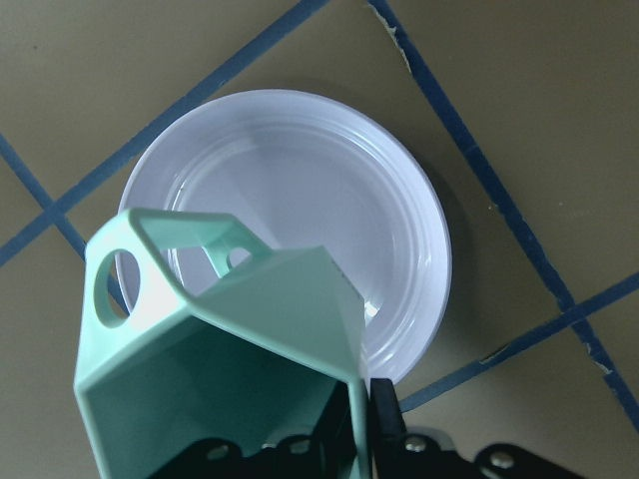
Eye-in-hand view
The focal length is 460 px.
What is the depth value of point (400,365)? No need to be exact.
Around 28 centimetres
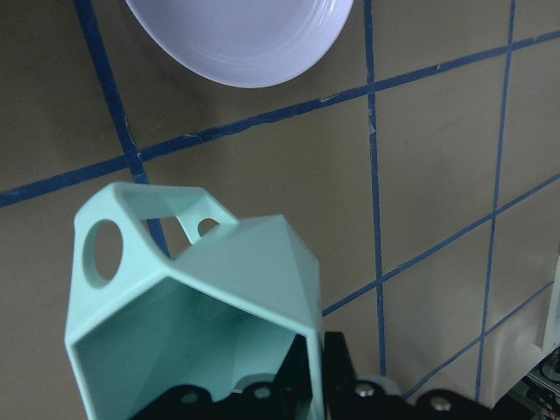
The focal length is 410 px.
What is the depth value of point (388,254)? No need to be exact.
Around 50 centimetres
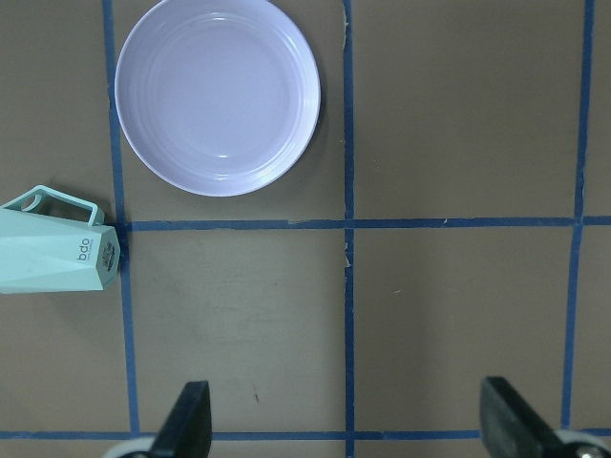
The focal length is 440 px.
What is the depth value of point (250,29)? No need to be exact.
Around 44 centimetres
